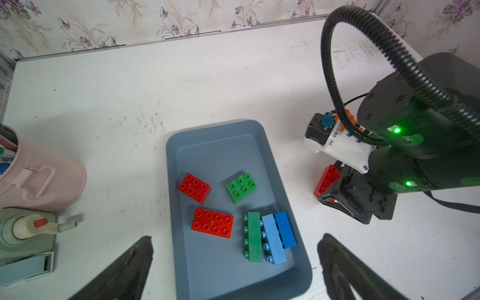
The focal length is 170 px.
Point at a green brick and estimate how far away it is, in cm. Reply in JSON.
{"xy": [242, 185], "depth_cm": 29.4}
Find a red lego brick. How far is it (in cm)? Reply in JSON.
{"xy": [214, 223], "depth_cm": 26.7}
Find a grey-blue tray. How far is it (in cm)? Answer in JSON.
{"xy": [222, 151], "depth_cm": 34.5}
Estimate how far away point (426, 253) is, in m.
0.295
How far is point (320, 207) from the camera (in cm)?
31.4
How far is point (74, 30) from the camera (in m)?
0.421
